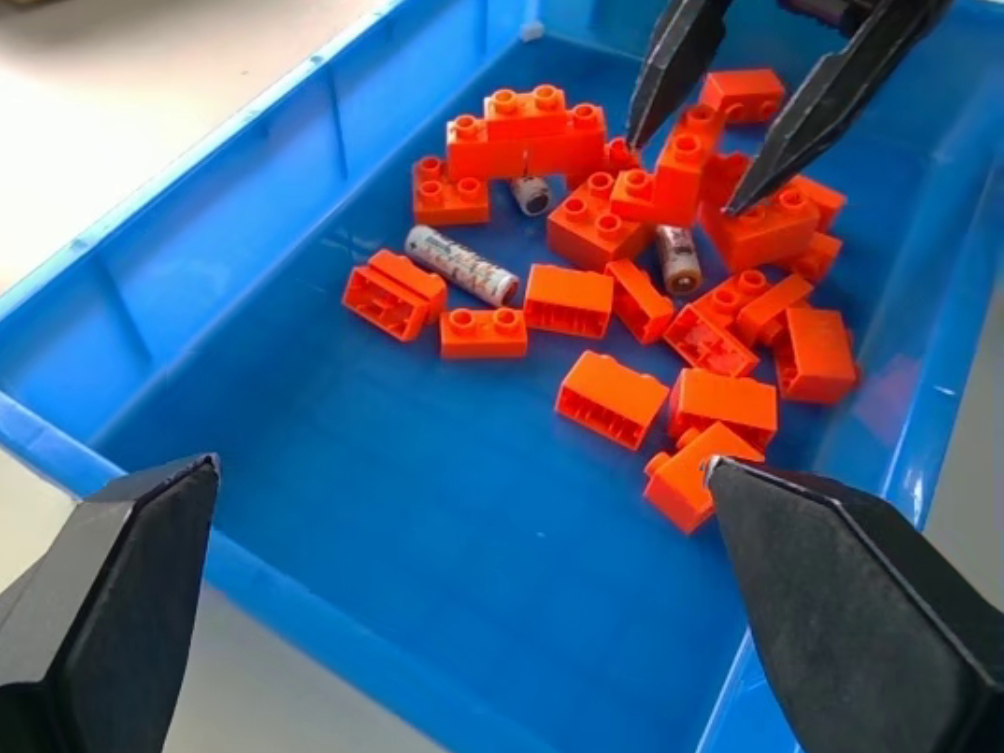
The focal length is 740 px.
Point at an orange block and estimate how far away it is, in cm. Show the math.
Position in the image: (612, 398)
Edge pixels: (567, 376), (652, 419)
Span in the image = √((652 - 567)² + (419 - 376)²) = 95 px
Physical span ≈ 2.9 cm
Depth = focal length · physical span / span in the image = 740 · 2.9 / 95 = 22.6 cm
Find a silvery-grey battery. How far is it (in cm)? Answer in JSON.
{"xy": [429, 245], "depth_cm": 26.9}
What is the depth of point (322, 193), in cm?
28.6
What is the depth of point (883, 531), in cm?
7.1
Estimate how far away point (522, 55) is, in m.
0.348
